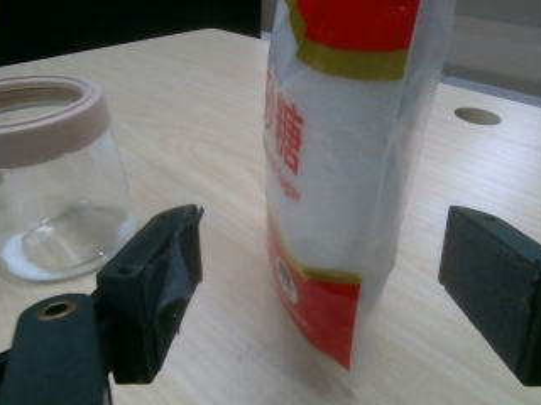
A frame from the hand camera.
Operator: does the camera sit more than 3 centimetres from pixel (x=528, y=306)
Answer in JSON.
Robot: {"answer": true}
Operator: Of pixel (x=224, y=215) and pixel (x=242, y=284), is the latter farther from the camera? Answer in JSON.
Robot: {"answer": false}
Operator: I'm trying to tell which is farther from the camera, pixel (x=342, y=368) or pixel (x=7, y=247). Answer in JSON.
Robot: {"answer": "pixel (x=7, y=247)"}
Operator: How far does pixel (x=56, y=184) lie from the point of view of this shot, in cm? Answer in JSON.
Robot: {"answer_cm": 18.6}
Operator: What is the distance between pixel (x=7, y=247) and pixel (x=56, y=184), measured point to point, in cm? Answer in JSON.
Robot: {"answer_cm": 5.0}
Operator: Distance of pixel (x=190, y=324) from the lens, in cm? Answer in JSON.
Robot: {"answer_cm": 18.8}
